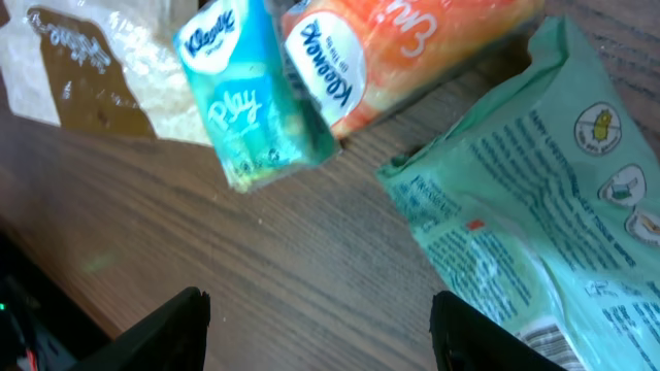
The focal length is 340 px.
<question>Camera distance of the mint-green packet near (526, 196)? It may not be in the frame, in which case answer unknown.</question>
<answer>9.4cm</answer>
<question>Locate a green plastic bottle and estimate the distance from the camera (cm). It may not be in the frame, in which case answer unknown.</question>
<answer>unknown</answer>
